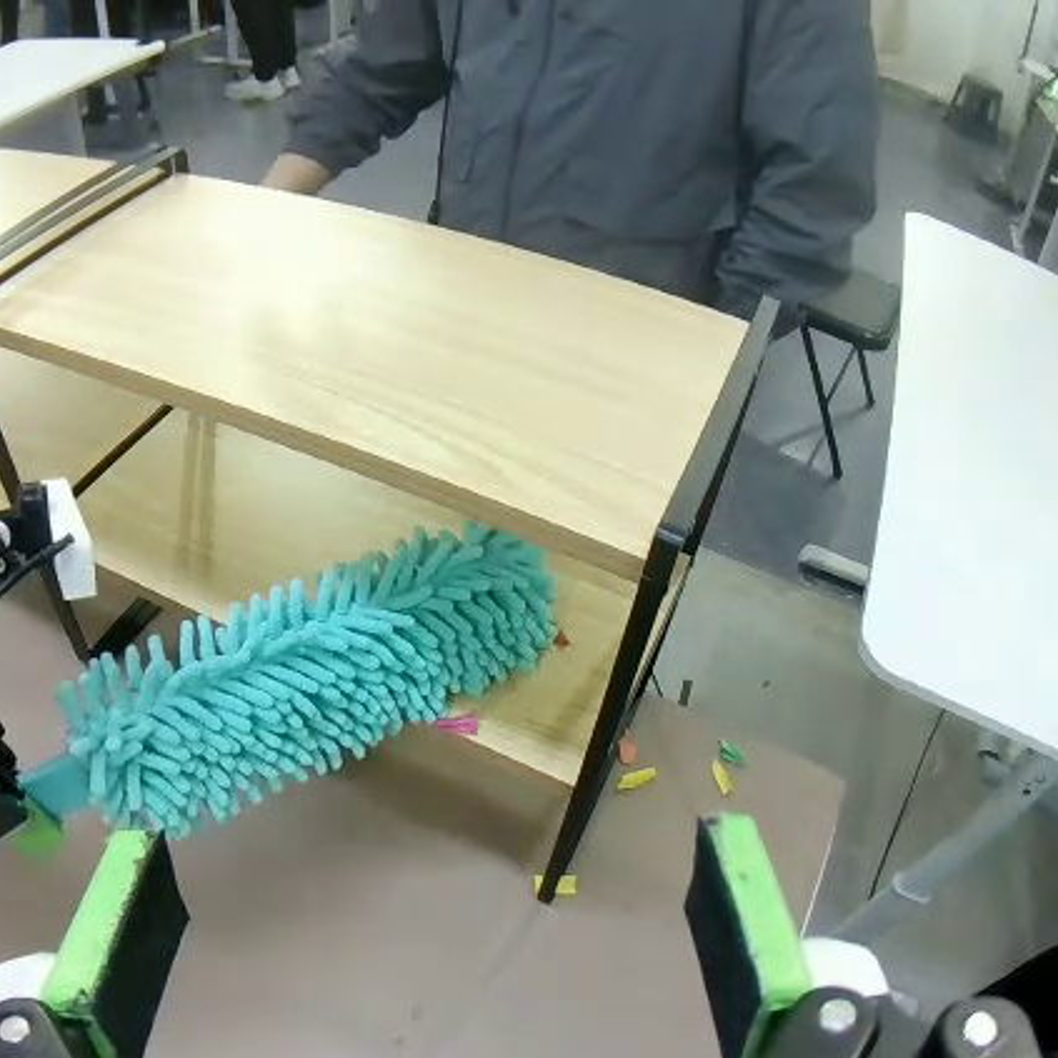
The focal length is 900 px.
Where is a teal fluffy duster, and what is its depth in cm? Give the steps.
Position in the image: (283, 689)
Opposite edges: (278, 587), (350, 755)
Apparent span = √((350 - 278)² + (755 - 587)²) = 183 px
Real span ≈ 9.7 cm
Distance = focal length · real span / apparent span = 900 · 9.7 / 183 = 47.7 cm
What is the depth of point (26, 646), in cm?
73.5
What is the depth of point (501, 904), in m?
0.60
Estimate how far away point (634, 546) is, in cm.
34.1
